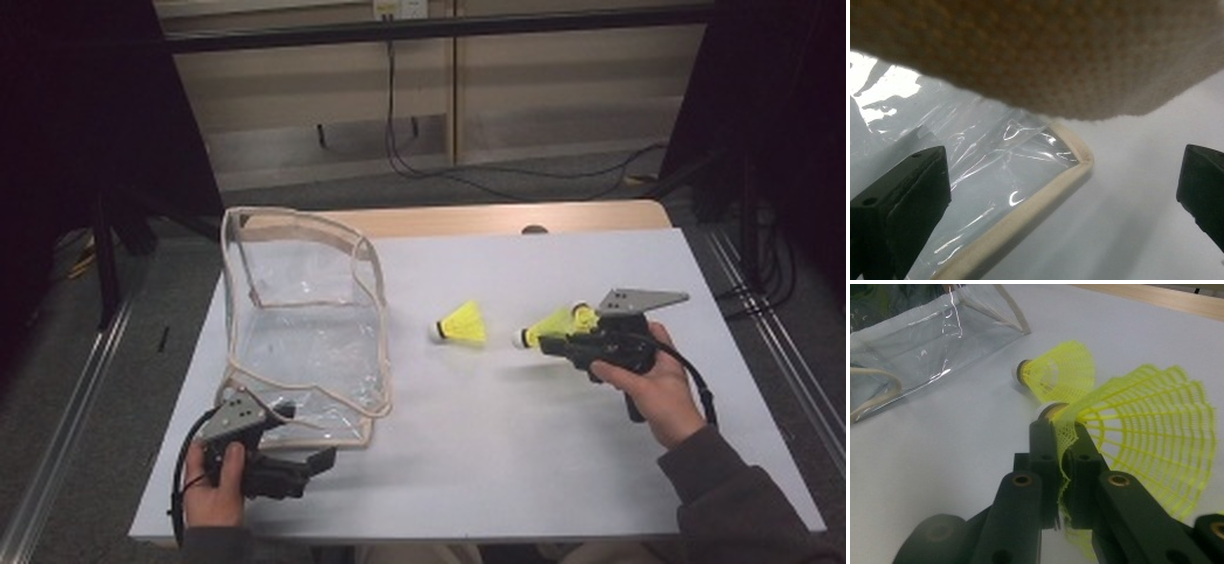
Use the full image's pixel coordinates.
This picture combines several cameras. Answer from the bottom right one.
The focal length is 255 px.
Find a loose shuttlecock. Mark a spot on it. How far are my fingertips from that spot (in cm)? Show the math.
Where the fingertips would meet: at (1052, 438), depth ≈ 11.2 cm
Loose shuttlecock: at (1059, 373), depth ≈ 24.5 cm
Forward = object depth - fingertip depth = 24.5 - 11.2 = 13.3 cm
Right of the fingertips ≈ 1.8 cm
Down from the fingertips ≈ -5.5 cm
Total distance = √(forward² + right² + down²) = √(13.3² + 1.8² + (-5.5)²) = 14.5 cm
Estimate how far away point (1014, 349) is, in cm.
32.3
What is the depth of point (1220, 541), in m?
0.050
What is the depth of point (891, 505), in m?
0.198
